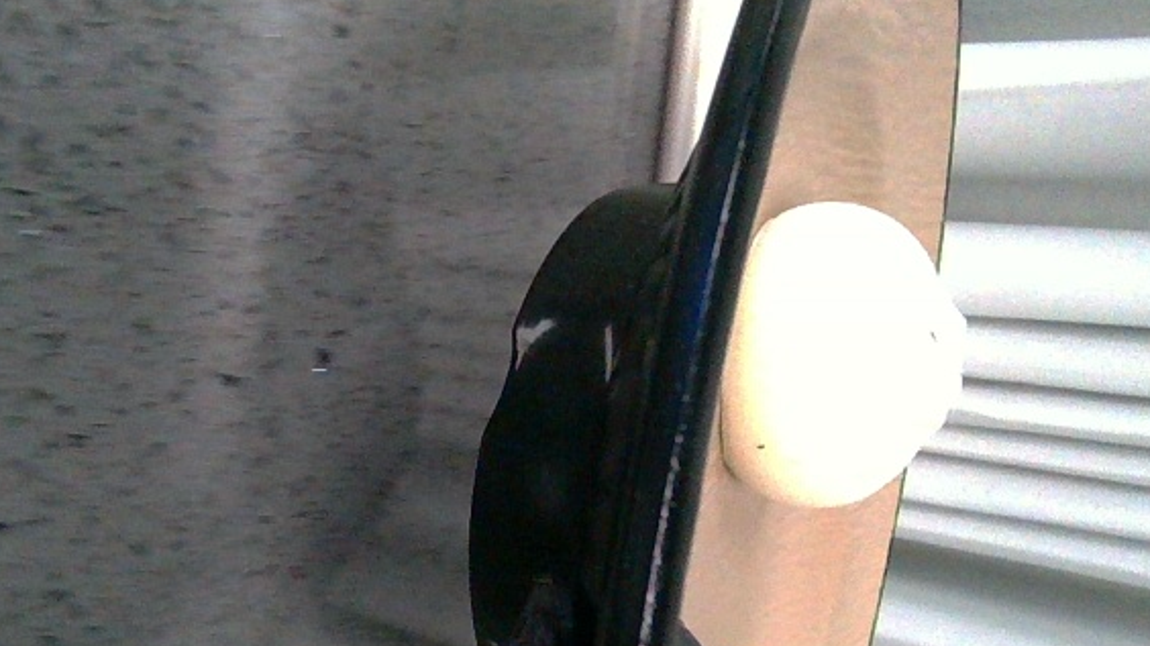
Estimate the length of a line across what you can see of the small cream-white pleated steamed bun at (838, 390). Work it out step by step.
True size ≈ 5.7 cm
Opposite edges: (814, 506), (877, 213)
Apparent size = sqrt((877 - 814)^2 + (506 - 213)^2) = 300 px
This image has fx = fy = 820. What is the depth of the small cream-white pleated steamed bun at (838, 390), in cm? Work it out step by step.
Distance from the camera = focal length * true size / apparent size = 820 * 5.7 / 300 = 15.6 cm
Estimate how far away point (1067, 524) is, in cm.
47.9
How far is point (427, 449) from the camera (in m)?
0.19
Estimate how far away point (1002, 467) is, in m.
0.49
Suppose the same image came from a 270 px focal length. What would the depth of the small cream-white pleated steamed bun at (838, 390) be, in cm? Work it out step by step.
Distance from the camera = focal length * true size / apparent size = 270 * 5.7 / 300 = 5.1 cm
